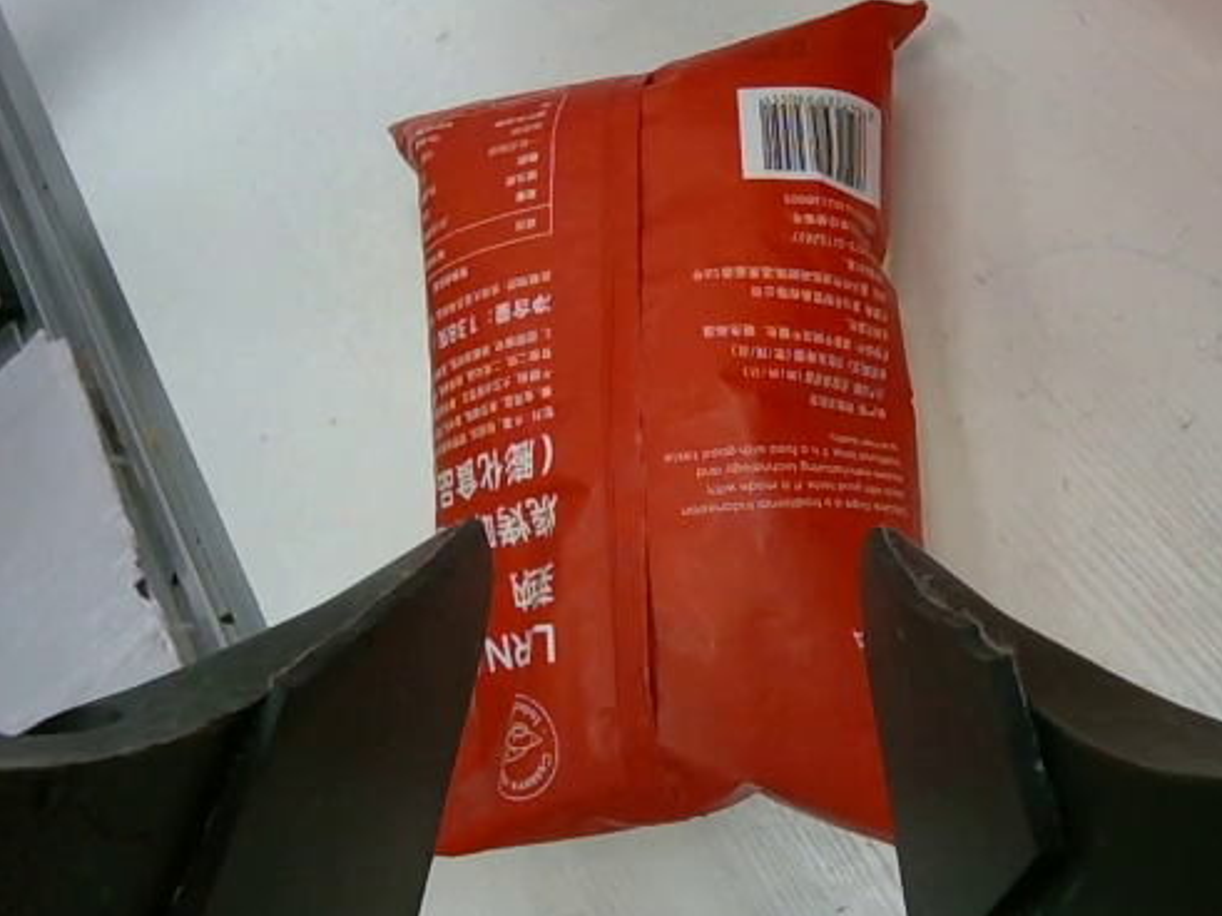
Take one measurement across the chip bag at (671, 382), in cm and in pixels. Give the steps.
True size ≈ 20.9 cm
Edge pixels: (658, 69), (689, 816)
Size in the image = √((689 - 658)² + (816 - 69)²) = 748 px
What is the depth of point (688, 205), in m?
0.264
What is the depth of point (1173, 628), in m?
0.275
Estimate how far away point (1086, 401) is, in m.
0.296
